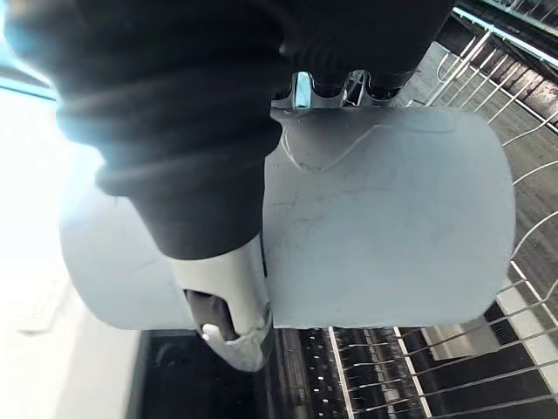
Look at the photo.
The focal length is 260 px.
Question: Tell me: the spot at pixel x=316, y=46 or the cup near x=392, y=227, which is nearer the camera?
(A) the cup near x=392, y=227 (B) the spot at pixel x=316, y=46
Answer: (B) the spot at pixel x=316, y=46

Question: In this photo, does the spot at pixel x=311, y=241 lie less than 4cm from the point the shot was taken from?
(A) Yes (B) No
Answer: (B) No

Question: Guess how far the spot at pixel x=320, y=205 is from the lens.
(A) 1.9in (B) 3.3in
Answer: (B) 3.3in

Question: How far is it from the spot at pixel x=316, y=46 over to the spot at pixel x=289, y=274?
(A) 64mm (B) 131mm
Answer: (A) 64mm

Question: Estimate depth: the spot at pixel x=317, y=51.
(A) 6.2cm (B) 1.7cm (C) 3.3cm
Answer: (A) 6.2cm

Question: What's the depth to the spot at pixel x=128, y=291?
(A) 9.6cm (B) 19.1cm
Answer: (A) 9.6cm

